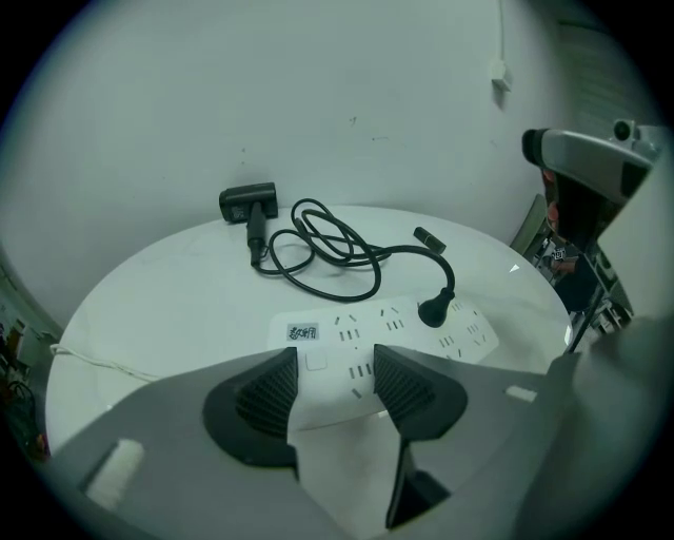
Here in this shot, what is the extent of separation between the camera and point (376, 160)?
0.358 metres

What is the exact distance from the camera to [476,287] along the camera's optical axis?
22.0cm

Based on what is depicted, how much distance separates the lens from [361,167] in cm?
36.2

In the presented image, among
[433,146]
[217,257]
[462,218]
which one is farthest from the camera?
[462,218]

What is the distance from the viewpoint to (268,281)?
0.200m

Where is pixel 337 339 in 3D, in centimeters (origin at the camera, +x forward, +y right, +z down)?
(13.2, 0.0, 6.1)

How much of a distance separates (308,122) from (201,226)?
1.088 ft

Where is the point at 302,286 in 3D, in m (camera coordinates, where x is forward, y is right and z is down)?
(0.188, -0.041, 0.021)

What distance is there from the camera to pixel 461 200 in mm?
498

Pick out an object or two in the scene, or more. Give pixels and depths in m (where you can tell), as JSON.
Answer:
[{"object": "thin white cord", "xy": [95, 363]}, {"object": "white power strip", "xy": [396, 329]}, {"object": "black hair dryer", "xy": [248, 204], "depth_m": 0.281}, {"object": "black plug", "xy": [434, 311], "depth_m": 0.137}]

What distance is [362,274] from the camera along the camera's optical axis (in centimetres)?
22.5

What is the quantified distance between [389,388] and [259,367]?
72mm

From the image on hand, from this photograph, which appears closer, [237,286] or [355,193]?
[237,286]

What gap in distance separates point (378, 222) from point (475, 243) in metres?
0.284

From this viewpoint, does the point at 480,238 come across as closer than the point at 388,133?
No

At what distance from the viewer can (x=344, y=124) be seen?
0.287 metres

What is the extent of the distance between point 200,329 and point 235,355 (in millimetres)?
59

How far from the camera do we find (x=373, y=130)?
0.305 m
